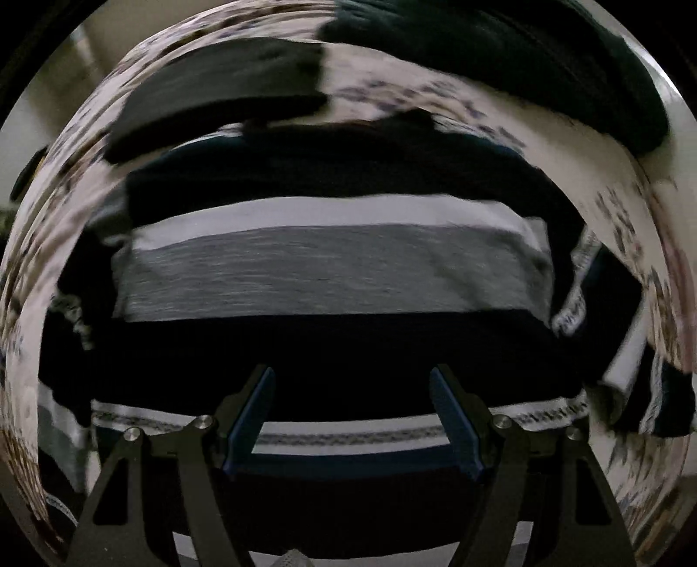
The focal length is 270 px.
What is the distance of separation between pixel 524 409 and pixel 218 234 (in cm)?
29.9

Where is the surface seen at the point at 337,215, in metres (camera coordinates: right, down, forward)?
(-0.013, -0.068, 0.212)

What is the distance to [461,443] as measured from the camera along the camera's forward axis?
0.245 feet

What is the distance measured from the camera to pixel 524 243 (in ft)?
0.699

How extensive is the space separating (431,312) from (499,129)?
0.890 feet

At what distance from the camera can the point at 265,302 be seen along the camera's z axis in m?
0.194

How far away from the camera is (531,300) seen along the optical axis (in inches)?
8.13

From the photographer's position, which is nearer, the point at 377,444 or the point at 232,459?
the point at 232,459

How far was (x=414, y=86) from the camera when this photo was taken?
276 mm

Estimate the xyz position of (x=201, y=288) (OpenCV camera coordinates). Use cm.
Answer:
(-12.5, -0.9, 19.4)

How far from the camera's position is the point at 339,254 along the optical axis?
0.676ft

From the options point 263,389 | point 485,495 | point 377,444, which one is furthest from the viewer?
point 377,444

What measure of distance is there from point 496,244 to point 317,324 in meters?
0.172

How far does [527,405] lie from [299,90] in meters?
0.398

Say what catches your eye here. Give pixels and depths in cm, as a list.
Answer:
- floral bedspread (392,82): 27.7 cm

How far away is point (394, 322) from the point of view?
19.7 cm

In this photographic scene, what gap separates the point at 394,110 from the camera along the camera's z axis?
258mm

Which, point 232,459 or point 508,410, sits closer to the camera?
point 232,459
